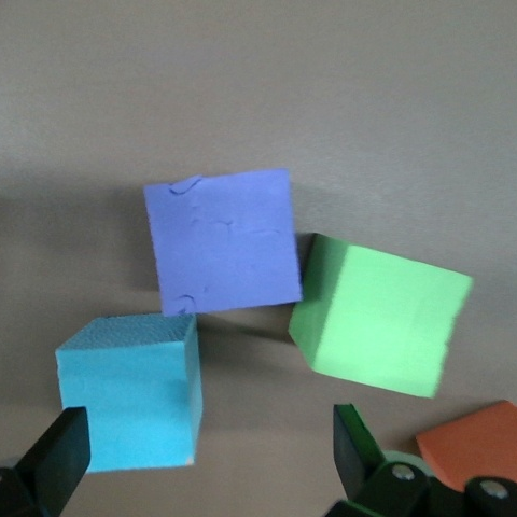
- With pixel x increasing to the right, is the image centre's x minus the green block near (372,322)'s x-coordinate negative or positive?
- Negative.
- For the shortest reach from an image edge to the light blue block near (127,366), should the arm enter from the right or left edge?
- Left.
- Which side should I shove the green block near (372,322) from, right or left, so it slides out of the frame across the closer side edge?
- Left.
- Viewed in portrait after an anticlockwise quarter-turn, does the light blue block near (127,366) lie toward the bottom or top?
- Bottom.
